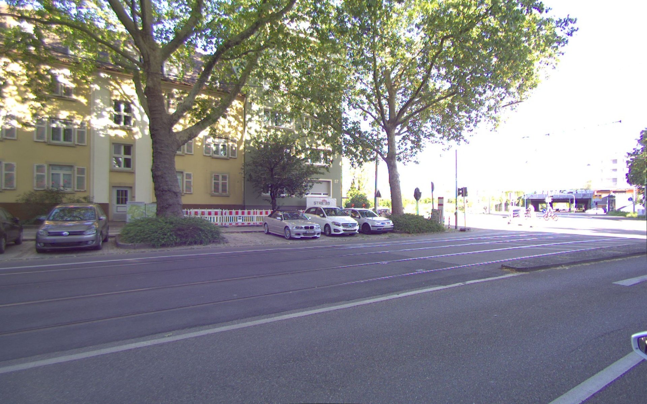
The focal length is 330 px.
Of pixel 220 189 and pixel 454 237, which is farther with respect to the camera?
pixel 220 189

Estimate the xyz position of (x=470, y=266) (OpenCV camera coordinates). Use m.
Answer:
(3.32, 1.38, 7.63)

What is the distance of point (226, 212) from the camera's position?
21.0m

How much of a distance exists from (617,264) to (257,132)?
2484 cm

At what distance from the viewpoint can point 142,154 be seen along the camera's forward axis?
2383 centimetres

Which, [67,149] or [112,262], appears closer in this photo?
[112,262]

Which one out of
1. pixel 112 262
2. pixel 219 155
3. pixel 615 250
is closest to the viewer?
pixel 112 262

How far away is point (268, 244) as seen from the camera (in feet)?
40.7

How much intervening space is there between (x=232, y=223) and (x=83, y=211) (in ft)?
31.5

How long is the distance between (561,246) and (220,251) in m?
11.8

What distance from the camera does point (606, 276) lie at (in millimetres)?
7046

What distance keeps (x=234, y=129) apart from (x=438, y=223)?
17713 millimetres

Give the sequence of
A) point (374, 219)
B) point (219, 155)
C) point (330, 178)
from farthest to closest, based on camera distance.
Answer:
point (330, 178) > point (219, 155) > point (374, 219)

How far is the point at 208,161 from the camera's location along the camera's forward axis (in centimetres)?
2651

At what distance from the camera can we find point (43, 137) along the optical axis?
20962 millimetres

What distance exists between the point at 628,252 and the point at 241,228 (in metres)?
16.6

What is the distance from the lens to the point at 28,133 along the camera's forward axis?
20.6 meters

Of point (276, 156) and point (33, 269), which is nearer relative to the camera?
point (33, 269)

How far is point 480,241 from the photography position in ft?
43.7

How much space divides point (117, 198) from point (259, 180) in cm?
983

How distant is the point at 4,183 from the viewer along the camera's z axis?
20.0 m

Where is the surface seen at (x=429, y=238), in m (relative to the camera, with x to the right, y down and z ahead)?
(4.51, 1.42, 14.48)

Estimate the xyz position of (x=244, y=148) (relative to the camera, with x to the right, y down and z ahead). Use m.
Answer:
(-6.80, -4.47, 27.69)
